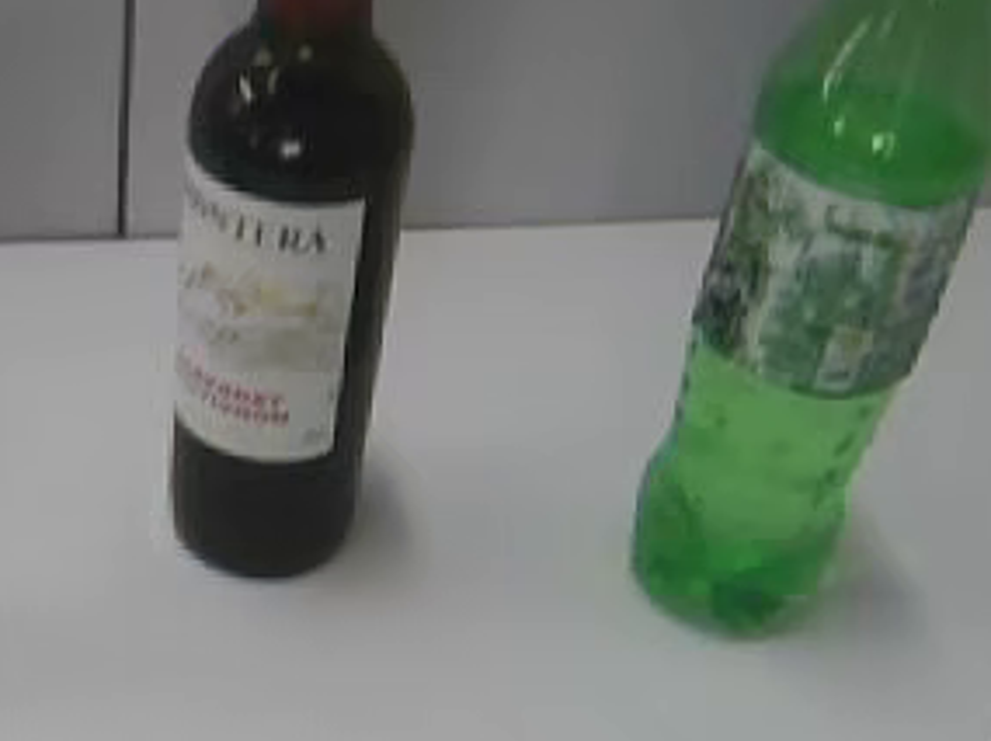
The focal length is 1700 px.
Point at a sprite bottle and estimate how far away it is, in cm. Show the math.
Pixel: (811, 287)
Endpoints: (737, 171), (958, 254)
Span in pixels = √((958 − 737)² + (254 − 171)²) = 236 px
Physical span ≈ 5.7 cm
Distance = focal length × physical span / span in pixels = 1700 × 5.7 / 236 = 41.1 cm
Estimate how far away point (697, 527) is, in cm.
50.1
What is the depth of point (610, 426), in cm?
60.1
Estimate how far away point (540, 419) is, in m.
0.599
